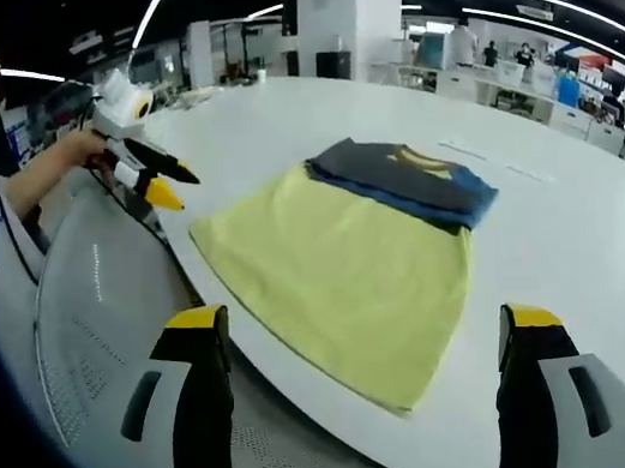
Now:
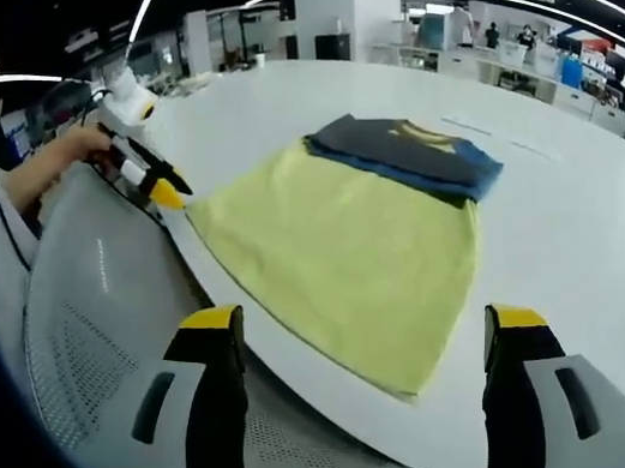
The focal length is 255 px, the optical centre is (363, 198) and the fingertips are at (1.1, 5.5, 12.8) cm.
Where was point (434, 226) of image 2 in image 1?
[429, 252]
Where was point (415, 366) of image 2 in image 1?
[409, 384]
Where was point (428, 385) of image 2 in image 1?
[421, 401]
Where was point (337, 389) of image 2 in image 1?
[336, 404]
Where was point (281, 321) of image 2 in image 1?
[283, 340]
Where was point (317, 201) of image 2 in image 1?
[317, 226]
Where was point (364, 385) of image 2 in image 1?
[361, 401]
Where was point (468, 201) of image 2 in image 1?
[463, 228]
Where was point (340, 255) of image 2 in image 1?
[339, 279]
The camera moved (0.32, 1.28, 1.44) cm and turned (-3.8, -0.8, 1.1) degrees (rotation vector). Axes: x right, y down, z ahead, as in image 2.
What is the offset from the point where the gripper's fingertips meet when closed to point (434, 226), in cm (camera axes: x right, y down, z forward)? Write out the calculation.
In image 1: (429, 252)
Lens distortion: small
With the camera's turn undone = (429, 252) rotated by (3.8, 0.8, -1.1) degrees = (433, 233)
Parallax in y = 233 - 226 = 7 px, too small to triangulate
Estimated depth: about 28.8 cm
Right of the camera: about 8.3 cm
Down from the camera: about 3.2 cm
Offset = (right, down, depth) - fingertips = (8.3, 3.2, 28.8) - (1.1, 5.5, 12.8) = (7.2, -2.3, 16.0) cm
Between the fingers? no
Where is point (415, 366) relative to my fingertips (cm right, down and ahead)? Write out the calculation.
In image 1: (409, 384)
Lens distortion: too large to triangulate
Estimated depth: about 16.4 cm
Right of the camera: about 4.0 cm
Down from the camera: about 13.1 cm
Offset = (right, down, depth) - fingertips = (4.0, 13.1, 16.4) - (1.1, 5.5, 12.8) = (2.9, 7.6, 3.6) cm
Between the fingers? no
